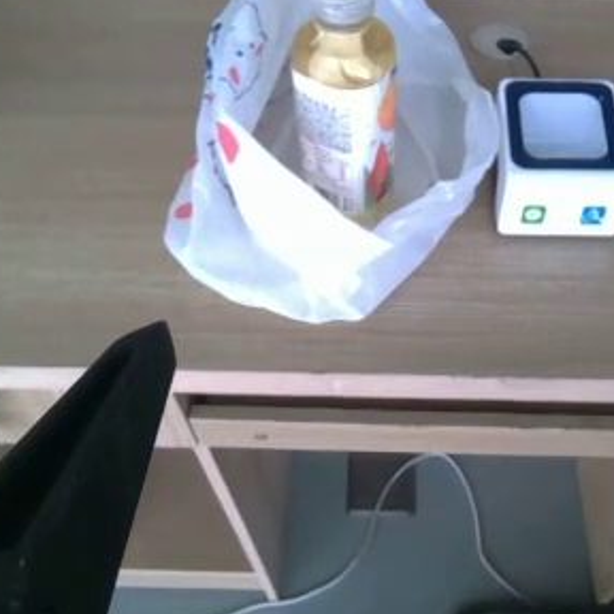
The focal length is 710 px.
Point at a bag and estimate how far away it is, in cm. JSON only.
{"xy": [261, 239], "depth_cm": 47.0}
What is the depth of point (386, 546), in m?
1.15
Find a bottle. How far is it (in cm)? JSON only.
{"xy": [346, 41], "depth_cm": 43.6}
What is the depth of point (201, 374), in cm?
48.0
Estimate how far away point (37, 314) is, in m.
0.51
